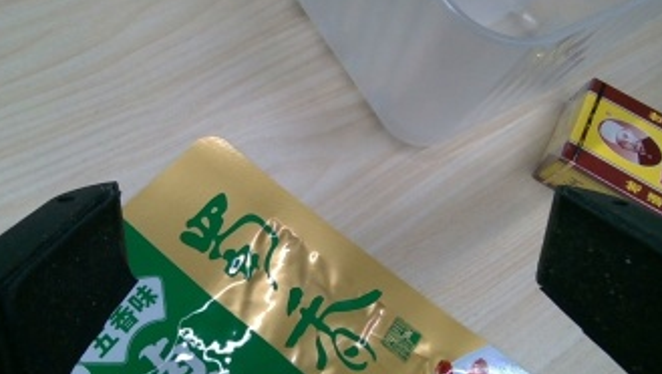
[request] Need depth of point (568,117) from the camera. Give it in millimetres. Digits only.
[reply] 238
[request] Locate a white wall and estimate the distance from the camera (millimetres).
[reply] No white wall visible.
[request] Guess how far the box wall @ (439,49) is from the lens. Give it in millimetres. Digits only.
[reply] 158
